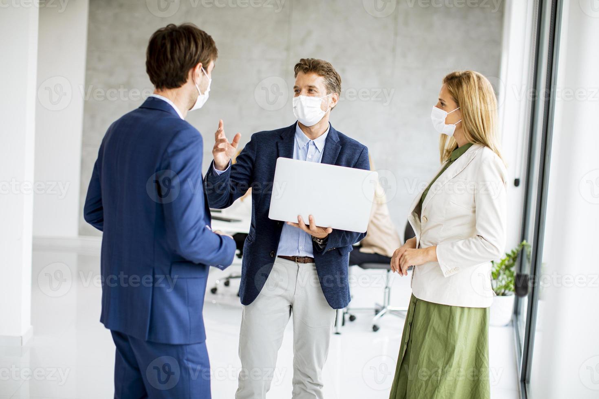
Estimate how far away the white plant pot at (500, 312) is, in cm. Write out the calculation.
Opposite edges: (501, 295), (501, 326)
Real span ≈ 27.0 cm
Apparent span = 326 - 295 = 31 px
Focal length ≈ 500 px
Distance from the camera = focal length · real span / apparent span = 500 · 27.0 / 31 = 435.5 cm
